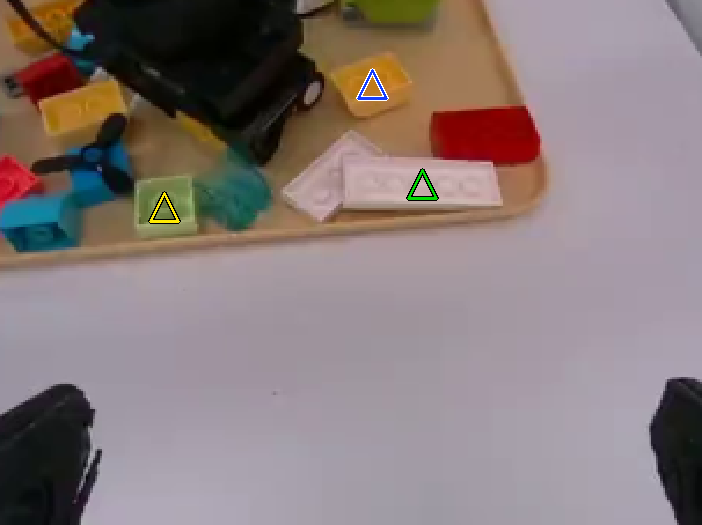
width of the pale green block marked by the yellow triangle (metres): 0.033
